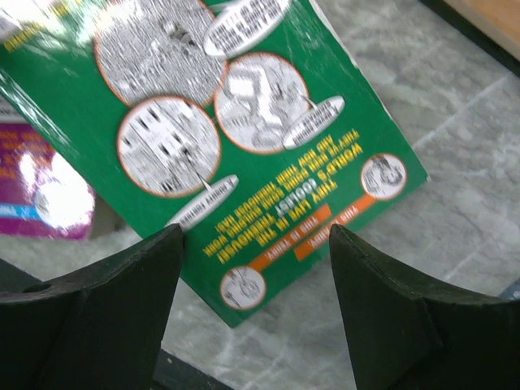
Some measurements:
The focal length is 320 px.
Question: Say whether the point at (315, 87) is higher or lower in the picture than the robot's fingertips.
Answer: higher

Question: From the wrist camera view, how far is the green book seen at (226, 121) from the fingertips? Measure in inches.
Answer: 2.1 inches

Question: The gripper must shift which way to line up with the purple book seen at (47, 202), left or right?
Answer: left

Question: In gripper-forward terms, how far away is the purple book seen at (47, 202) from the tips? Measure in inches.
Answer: 0.6 inches

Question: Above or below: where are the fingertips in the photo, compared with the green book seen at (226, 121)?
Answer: below

